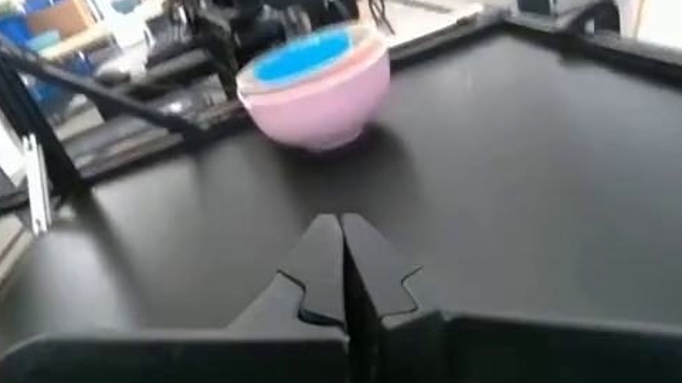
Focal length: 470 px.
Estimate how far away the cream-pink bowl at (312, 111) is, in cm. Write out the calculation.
True size: about 16.1 cm
Edges: (251, 117), (389, 67)
Size in the image = sqrt((389 - 251)^2 + (117 - 67)^2) = 147 px
Distance from the camera = focal length * true size / size in the image = 470 * 16.1 / 147 = 51.5 cm
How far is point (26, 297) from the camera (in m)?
0.465
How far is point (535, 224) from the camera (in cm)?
30.7
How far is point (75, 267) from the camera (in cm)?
48.4
